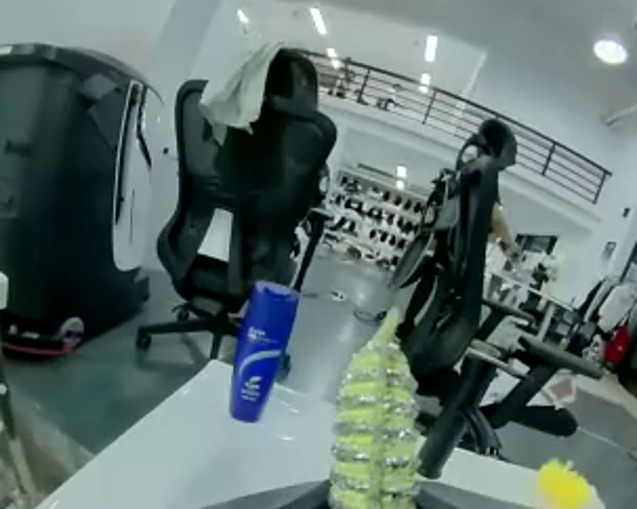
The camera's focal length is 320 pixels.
Query: Tell me the distance from the viewpoint to the green-yellow scrubber seen at x=373, y=503.
Result: Roughly 6.6 cm
Query: Which one is closer to the lens, the spot at x=356, y=104 or the spot at x=213, y=192, in this image?
Result: The spot at x=213, y=192
Query: Give me the range from the camera to the spot at x=204, y=268.
Result: Roughly 105.1 cm
Query: Measure the straight-line distance from the green-yellow scrubber seen at x=373, y=503 to the spot at x=438, y=116.
Result: Roughly 623.5 cm
